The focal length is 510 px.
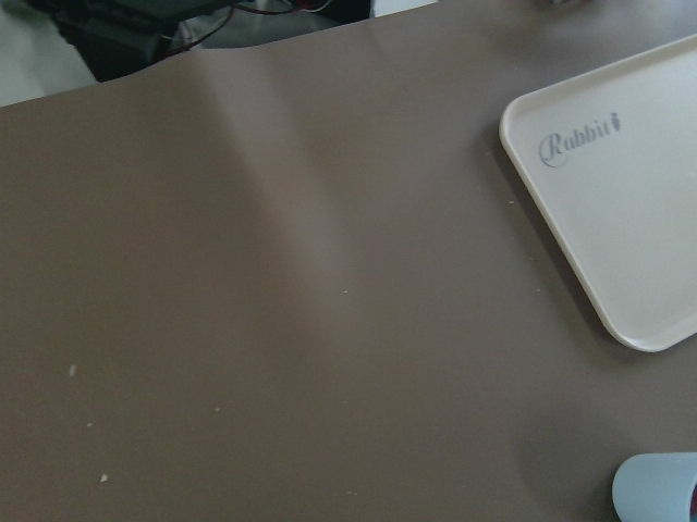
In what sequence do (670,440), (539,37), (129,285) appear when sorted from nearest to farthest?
(129,285), (670,440), (539,37)

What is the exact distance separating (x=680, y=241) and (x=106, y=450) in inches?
17.96

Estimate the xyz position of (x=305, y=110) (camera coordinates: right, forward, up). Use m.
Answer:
(-0.034, 0.397, 0.121)

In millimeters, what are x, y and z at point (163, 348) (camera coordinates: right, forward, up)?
(-123, 337, -56)

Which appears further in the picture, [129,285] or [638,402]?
[638,402]

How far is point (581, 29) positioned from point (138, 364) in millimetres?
462

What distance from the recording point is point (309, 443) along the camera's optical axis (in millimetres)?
336

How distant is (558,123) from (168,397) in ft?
1.219

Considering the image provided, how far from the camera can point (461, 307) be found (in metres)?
0.375

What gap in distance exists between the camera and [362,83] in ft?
1.346

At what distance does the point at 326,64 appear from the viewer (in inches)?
16.13

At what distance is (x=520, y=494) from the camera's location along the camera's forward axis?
0.347 m

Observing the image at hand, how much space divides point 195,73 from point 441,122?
197mm

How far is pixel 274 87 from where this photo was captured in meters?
0.398

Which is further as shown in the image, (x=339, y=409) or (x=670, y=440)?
(x=670, y=440)

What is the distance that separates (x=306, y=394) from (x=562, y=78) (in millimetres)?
342

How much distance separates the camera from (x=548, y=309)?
38.4 cm

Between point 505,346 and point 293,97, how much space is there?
250 mm

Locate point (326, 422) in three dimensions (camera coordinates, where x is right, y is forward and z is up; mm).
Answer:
(-15, 340, -107)

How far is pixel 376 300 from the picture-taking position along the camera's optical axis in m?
0.367

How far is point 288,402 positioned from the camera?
34.0cm

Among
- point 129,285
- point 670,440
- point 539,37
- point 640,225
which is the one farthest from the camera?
point 539,37
